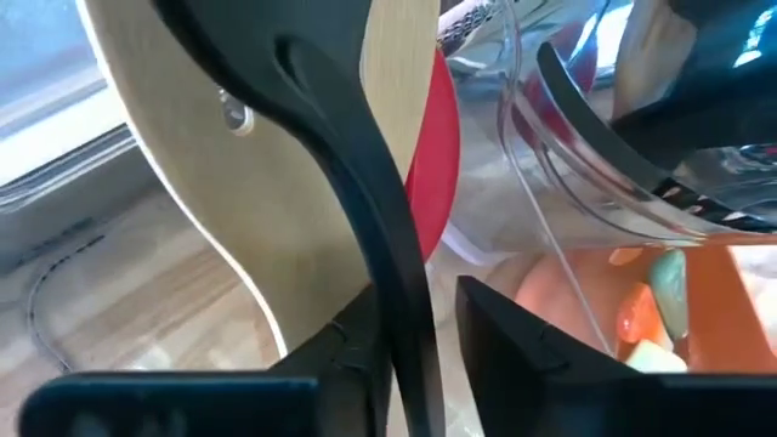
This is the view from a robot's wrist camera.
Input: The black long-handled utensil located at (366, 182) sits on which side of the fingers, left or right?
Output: left
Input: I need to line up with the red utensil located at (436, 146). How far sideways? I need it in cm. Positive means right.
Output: 0.4
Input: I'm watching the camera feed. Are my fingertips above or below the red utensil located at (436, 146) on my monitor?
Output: below
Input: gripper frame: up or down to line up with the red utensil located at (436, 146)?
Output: up
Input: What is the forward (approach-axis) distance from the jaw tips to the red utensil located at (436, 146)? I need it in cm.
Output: 3.0
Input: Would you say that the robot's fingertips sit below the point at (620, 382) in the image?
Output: no
